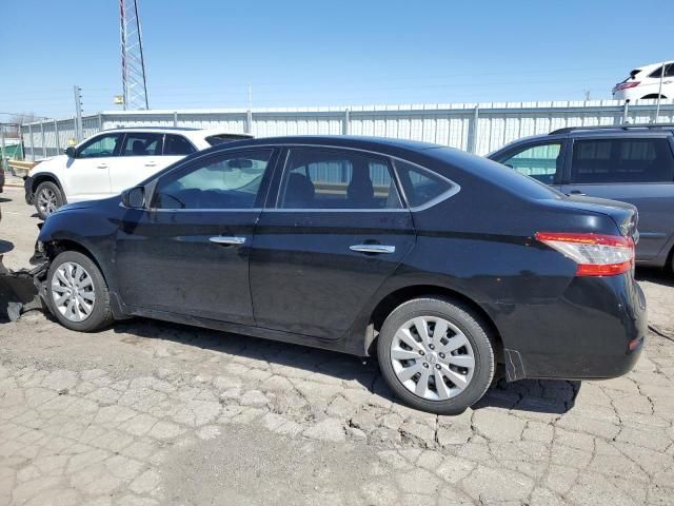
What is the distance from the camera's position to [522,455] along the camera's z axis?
9.34 feet

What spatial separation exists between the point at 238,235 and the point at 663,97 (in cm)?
1575

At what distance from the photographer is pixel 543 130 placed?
38.2ft

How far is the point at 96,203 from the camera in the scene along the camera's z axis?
4.45 meters

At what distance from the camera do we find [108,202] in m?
4.37

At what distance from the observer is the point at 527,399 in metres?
3.49

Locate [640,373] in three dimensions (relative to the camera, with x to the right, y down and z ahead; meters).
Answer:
(2.15, 0.85, 3.87)

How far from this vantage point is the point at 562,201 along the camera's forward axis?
124 inches

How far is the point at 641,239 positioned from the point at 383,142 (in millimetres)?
3953

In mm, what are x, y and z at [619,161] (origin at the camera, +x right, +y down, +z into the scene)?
(3120, -1005, 6039)

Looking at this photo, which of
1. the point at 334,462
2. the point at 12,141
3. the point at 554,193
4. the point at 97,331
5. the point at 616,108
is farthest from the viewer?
the point at 12,141

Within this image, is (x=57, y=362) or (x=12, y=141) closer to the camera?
(x=57, y=362)

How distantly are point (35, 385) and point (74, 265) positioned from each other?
3.76 feet

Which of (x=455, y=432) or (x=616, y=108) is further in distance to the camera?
(x=616, y=108)

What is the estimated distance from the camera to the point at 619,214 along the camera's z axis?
3029 millimetres

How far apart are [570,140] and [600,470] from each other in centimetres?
437

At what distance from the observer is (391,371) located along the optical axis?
3332mm

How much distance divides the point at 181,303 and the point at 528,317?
2.43 m

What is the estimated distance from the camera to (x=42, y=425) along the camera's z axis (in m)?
3.11

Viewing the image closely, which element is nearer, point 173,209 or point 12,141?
point 173,209

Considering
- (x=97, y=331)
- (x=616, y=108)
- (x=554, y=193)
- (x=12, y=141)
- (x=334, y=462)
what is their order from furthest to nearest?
(x=12, y=141)
(x=616, y=108)
(x=97, y=331)
(x=554, y=193)
(x=334, y=462)

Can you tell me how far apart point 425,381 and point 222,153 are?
2.12m

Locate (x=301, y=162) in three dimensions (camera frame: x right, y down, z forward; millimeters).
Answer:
(-237, -606, 3684)
